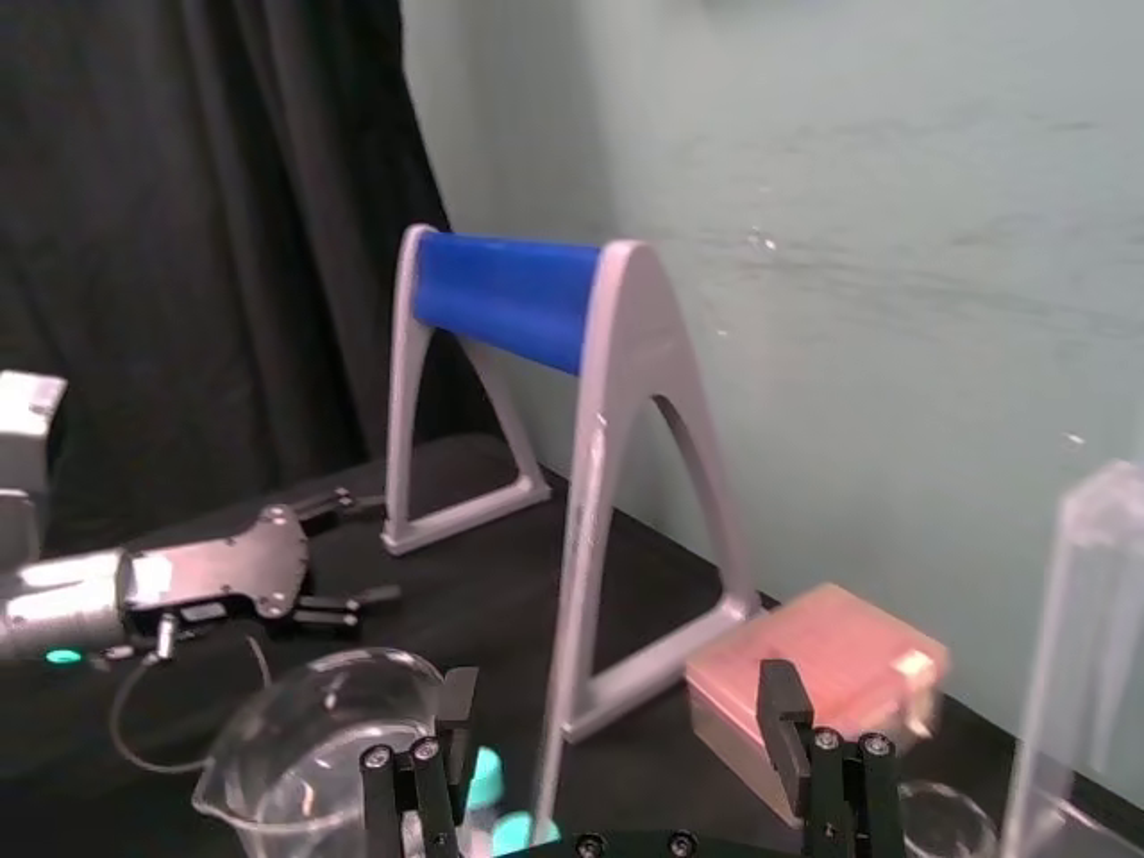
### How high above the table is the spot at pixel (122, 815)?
0.0 centimeters

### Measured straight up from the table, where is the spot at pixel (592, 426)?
18.7 centimeters

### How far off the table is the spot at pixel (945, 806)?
4.4 centimeters

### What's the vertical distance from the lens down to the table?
32.4 centimeters

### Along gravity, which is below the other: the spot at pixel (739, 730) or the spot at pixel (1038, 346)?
the spot at pixel (739, 730)

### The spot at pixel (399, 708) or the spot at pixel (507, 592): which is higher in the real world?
the spot at pixel (399, 708)

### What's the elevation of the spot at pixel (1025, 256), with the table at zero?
20.0 centimeters

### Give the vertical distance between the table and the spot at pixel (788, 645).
5.4 centimeters

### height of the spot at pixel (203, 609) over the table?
10.4 centimeters

